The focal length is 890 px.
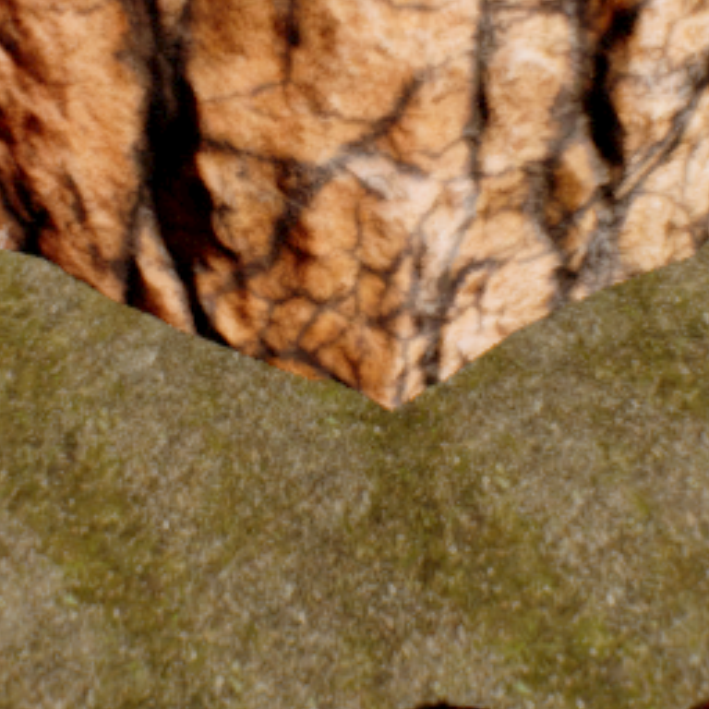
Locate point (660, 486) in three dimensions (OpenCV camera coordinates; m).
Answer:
(2.93, 1.16, 9.06)

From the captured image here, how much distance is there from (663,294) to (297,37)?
196 inches

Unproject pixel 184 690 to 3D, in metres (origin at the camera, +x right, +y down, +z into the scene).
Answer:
(-1.55, 2.90, 8.80)

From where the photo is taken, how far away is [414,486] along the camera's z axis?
30.6ft

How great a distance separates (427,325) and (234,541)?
2.87 meters

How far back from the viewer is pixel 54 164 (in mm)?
9825

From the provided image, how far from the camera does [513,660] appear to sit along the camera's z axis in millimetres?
8575

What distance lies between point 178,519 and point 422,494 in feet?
8.11

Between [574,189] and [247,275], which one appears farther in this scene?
[247,275]

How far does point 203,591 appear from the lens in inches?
360

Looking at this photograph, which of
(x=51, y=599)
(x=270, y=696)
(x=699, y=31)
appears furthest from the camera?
(x=51, y=599)

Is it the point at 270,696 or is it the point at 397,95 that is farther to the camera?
the point at 270,696

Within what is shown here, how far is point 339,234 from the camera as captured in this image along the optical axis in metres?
8.98

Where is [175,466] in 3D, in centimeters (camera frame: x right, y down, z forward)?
(-189, 108, 972)

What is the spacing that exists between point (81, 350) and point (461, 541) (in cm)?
474

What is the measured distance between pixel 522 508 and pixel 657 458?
144 cm

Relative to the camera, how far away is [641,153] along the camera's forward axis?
28.8 feet

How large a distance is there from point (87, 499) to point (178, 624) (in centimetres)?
163

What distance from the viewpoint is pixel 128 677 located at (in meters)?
8.89

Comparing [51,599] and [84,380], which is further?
[84,380]

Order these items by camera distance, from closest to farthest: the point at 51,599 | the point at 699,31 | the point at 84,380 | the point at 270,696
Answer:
the point at 699,31, the point at 270,696, the point at 51,599, the point at 84,380

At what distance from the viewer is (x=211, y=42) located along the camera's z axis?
8209 millimetres

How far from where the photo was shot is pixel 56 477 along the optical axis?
32.1ft
